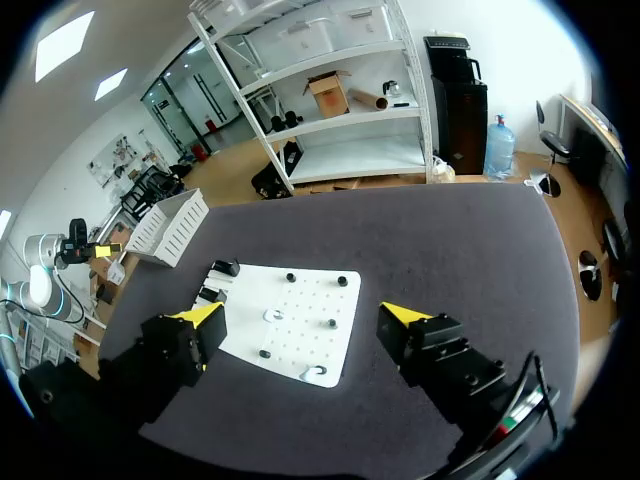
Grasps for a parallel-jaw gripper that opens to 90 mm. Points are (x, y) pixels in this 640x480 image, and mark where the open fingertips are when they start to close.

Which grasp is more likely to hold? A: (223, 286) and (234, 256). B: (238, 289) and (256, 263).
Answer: A

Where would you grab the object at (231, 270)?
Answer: [[214, 271], [246, 269]]

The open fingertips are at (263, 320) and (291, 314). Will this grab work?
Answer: Yes

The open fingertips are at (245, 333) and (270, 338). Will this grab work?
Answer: No

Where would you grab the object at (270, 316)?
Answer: [[262, 323], [292, 324]]

